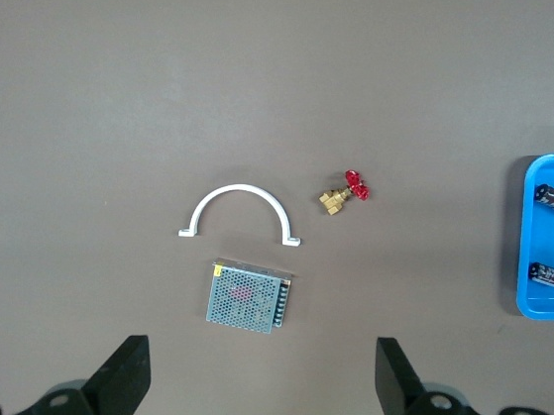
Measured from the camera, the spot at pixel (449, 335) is six hundred forty-three millimetres away.
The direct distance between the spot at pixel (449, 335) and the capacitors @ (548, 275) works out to one hundred eighty-one millimetres.
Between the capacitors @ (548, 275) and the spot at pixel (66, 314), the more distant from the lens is the spot at pixel (66, 314).
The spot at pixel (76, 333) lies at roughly seven hundred one millimetres from the camera.
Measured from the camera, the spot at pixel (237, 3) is five hundred ninety-nine millimetres away.
